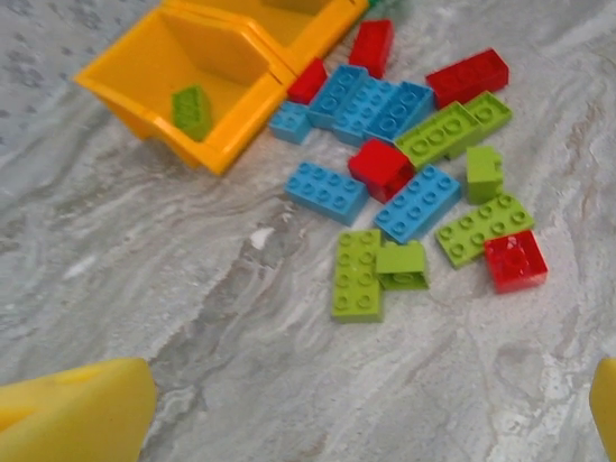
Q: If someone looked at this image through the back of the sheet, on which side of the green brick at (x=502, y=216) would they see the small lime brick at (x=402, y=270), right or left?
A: right
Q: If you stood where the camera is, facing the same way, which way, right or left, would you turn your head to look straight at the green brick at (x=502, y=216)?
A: right
